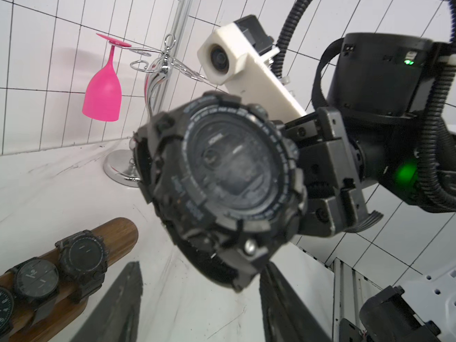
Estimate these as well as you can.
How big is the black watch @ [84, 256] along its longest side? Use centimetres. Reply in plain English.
Taking its longest dimension, the black watch @ [84, 256] measures about 6.7 centimetres.
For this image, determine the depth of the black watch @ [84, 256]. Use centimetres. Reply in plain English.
Measured from the camera, the black watch @ [84, 256] is 26.2 centimetres away.
